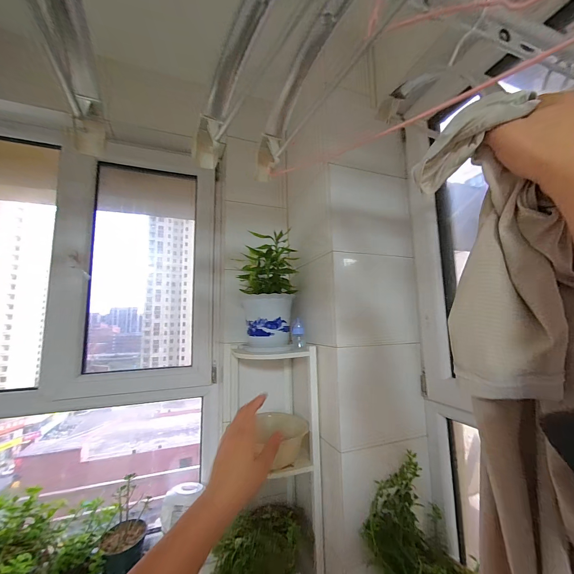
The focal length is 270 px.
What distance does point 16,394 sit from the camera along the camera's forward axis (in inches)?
48.36

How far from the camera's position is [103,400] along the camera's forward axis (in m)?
1.177

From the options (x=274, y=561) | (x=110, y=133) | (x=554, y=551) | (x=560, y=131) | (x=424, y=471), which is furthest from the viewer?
(x=110, y=133)

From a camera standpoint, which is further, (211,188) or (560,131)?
(211,188)

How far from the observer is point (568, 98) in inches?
8.93

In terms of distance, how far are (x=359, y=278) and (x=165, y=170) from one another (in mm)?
1128

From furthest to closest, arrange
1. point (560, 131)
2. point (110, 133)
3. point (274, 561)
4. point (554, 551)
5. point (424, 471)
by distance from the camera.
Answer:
point (110, 133), point (424, 471), point (274, 561), point (554, 551), point (560, 131)

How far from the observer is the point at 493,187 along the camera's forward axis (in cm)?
26.2

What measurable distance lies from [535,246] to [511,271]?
0.028 m

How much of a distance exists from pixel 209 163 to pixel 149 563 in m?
0.513

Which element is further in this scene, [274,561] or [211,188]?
[211,188]

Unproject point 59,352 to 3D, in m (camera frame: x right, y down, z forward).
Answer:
(-0.877, 0.251, 1.056)

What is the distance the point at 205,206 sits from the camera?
4.163ft

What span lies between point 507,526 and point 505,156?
36.9 cm

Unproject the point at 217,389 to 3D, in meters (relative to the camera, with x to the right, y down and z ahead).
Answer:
(-0.295, 0.434, 1.156)

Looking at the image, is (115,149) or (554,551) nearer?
(554,551)

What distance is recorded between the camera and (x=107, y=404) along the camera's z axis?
3.873ft

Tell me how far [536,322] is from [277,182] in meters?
1.157

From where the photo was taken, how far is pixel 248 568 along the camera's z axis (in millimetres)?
815

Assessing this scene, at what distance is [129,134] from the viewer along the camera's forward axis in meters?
1.224

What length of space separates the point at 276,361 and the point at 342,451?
0.422m

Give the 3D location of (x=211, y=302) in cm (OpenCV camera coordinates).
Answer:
(-33.5, 6.8, 120.7)

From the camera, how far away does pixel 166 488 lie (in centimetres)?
109.4
